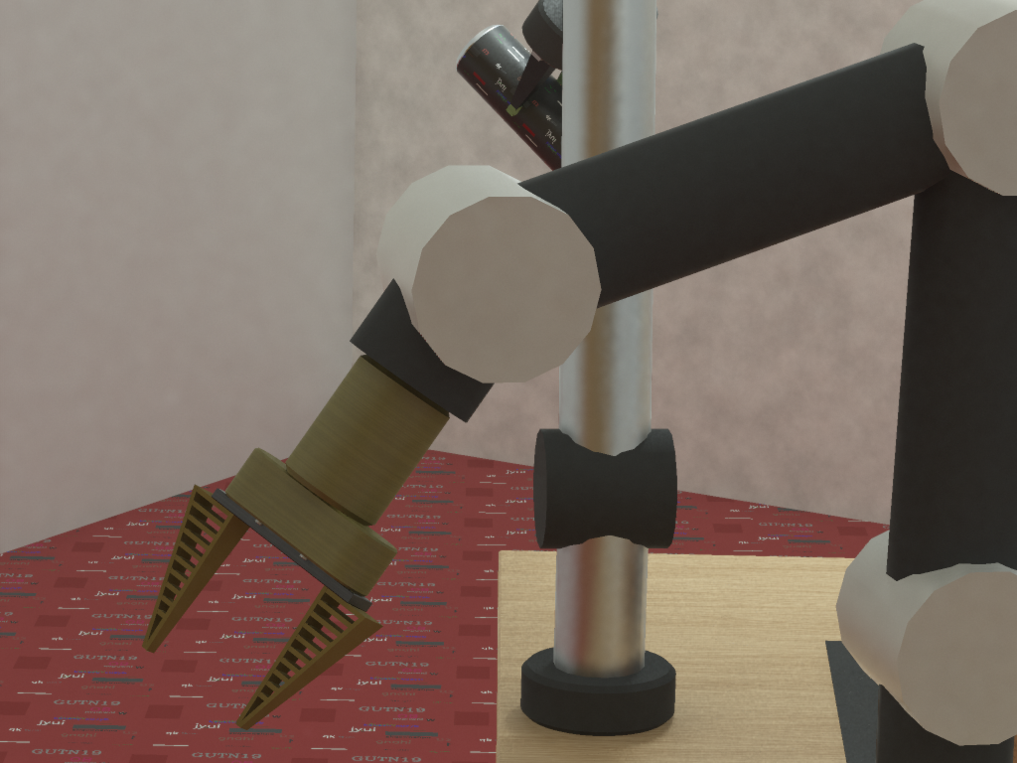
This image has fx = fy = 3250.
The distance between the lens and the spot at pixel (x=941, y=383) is 1.71 m.
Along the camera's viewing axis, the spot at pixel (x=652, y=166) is 1.66 m out.
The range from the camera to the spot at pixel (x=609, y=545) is 2.16 m.
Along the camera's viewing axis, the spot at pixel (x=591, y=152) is 2.14 m out.
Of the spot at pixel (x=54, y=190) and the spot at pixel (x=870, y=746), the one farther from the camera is the spot at pixel (x=54, y=190).
